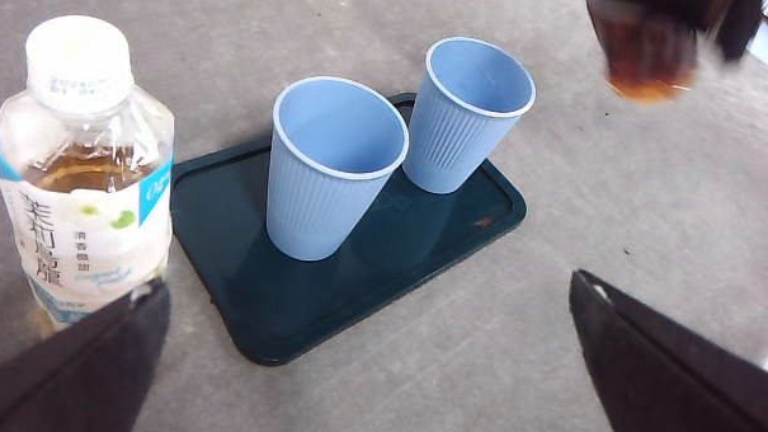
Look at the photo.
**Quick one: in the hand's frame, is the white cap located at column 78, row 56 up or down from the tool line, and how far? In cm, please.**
up by 3.5 cm

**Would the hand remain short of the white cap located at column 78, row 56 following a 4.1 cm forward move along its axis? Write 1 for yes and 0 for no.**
1

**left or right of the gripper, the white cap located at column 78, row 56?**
left

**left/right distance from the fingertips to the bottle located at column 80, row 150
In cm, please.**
left by 10.2 cm

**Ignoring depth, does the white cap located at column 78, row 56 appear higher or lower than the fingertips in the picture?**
higher

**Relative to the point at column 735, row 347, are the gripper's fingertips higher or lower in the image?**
higher

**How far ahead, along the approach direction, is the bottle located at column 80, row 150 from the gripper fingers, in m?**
0.083 m

